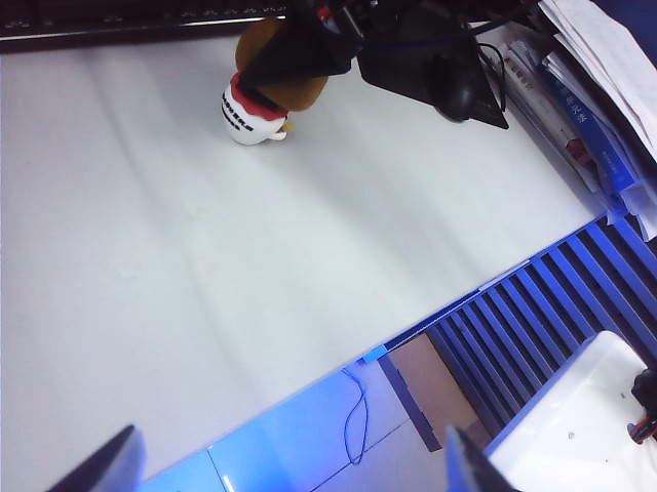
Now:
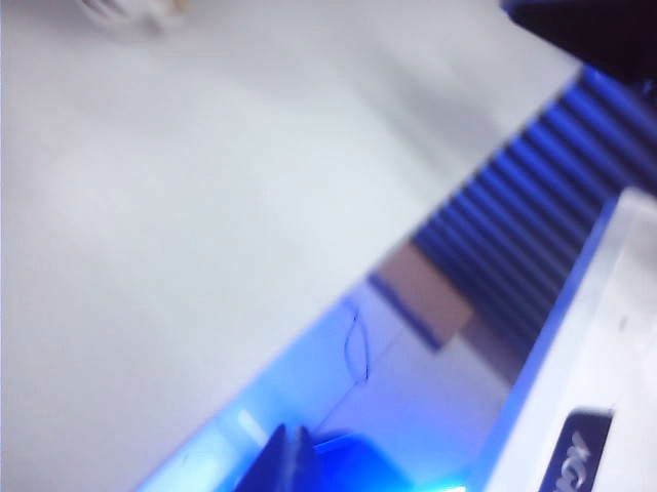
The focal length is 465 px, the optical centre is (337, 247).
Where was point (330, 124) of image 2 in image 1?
[369, 235]
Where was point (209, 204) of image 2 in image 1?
[277, 278]
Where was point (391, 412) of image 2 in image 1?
out of view
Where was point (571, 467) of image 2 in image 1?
out of view
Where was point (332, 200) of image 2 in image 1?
[360, 290]
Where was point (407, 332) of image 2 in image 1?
[407, 425]
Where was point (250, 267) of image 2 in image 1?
[296, 326]
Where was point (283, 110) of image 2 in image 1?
[339, 219]
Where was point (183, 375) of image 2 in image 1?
[240, 388]
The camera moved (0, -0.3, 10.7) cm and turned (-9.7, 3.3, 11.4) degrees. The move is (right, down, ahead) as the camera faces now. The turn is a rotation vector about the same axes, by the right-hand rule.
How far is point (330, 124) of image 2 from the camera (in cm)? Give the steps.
Same point in image 1: (369, 235)
Lens distortion: small
With the camera's turn undone = (369, 235) rotated by (9.7, -3.3, -11.4) degrees = (332, 152)
Parallax in y = 152 - 124 = 28 px
Pixels from centre = 152 - 247 = -95 px
Depth = (focal length * move down - pixels from centre * move ahead) / parallax = (465 * (-0.3) - (-95) * 10.7) / 28 = (-139.5 - (-1016.5)) / 28 = 877 / 28 = 31.3 cm
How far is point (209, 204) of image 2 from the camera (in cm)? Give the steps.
Same point in image 1: (277, 278)
Lens distortion: small
With the camera's turn undone = (277, 278) rotated by (9.7, -3.3, -11.4) degrees = (249, 214)
Parallax in x = 249 - 209 = 40 px
Pixels from centre = 249 - 337 = -88 px
Depth = (focal length * move right - pixels from centre * move ahead) / parallax = (465 * 0 - (-88) * 10.7) / 40 = (0 - (-941.6)) / 40 = 941.6 / 40 = 23.5 cm
